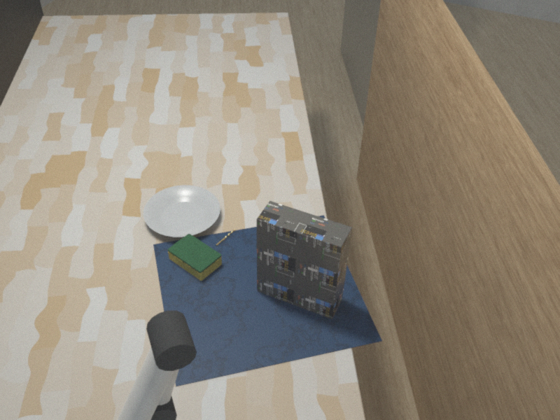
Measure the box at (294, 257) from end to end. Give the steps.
True size ≈ 18.3 cm
Edges: (256, 245), (345, 274)
Size in the image = √((345 − 256)² + (274 − 245)²) = 94 px
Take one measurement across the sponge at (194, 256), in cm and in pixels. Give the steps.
True size ≈ 7.4 cm
Edges: (185, 270), (204, 243)
Size in the image = √((204 − 185)² + (270 − 243)²) = 33 px
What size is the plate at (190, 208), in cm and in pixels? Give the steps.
True size ≈ 18.0 cm
Edges: (143, 216), (219, 204)
Size in the image = √((219 − 143)² + (216 − 204)²) = 77 px
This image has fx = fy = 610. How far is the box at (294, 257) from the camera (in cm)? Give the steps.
Depth = focal length × true size ÷ size in the image = 610 × 18.3 ÷ 94 = 118.8 cm
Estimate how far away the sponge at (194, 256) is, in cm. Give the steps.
Depth = focal length × true size ÷ size in the image = 610 × 7.4 ÷ 33 = 136.8 cm
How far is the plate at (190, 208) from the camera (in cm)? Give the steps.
Depth = focal length × true size ÷ size in the image = 610 × 18.0 ÷ 77 = 142.6 cm
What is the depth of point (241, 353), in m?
1.19
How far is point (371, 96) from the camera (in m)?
2.53
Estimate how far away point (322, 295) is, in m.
1.22
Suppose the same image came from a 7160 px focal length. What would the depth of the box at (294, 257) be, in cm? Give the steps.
Depth = focal length × true size ÷ size in the image = 7160 × 18.3 ÷ 94 = 1393.9 cm
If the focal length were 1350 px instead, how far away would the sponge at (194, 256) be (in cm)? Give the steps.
Depth = focal length × true size ÷ size in the image = 1350 × 7.4 ÷ 33 = 302.7 cm
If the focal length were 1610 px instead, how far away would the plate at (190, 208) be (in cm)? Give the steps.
Depth = focal length × true size ÷ size in the image = 1610 × 18.0 ÷ 77 = 376.4 cm
